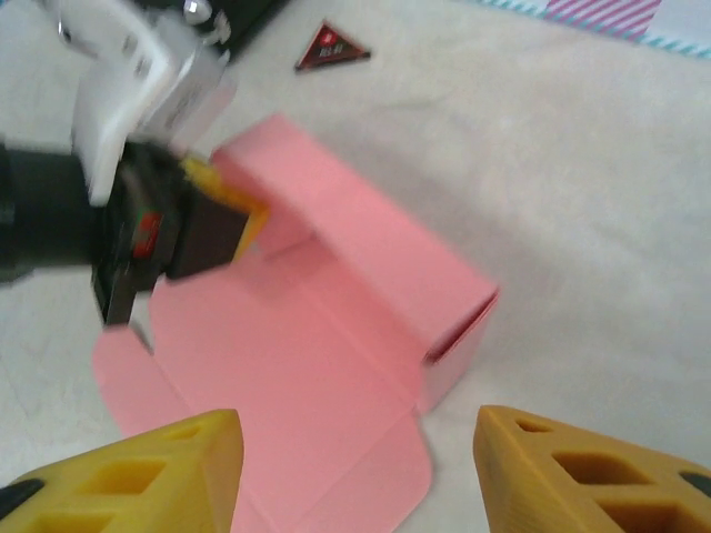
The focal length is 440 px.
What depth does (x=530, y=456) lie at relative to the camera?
2.67 inches

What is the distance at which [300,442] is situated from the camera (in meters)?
0.25

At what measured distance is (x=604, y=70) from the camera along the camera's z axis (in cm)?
35.0

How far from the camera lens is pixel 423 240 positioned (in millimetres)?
185

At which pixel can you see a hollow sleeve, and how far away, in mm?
(367, 239), 187 mm

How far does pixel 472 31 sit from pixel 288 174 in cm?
28.4

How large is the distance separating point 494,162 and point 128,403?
11.91 inches

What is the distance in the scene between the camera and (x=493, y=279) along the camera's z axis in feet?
0.93

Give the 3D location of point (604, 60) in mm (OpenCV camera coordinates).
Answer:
(209, -170, 355)

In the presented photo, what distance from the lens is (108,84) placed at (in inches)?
6.85

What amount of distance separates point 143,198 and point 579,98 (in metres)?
0.33

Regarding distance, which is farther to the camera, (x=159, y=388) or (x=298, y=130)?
(x=159, y=388)

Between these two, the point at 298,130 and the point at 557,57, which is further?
the point at 557,57

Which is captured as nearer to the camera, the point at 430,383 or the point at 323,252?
the point at 430,383

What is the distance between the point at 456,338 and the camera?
175mm

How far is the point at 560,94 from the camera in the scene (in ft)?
1.13

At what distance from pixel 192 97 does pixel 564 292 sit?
0.24 meters

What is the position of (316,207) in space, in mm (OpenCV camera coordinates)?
(-15, -28, 198)
